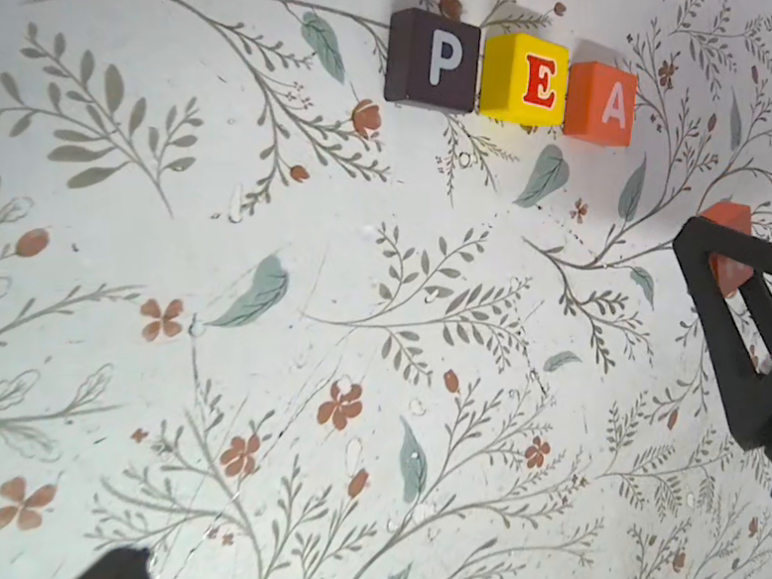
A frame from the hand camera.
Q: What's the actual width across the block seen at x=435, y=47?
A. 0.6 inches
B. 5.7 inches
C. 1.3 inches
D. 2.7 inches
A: C
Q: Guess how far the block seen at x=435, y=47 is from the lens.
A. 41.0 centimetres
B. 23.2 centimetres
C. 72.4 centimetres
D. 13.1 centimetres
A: B
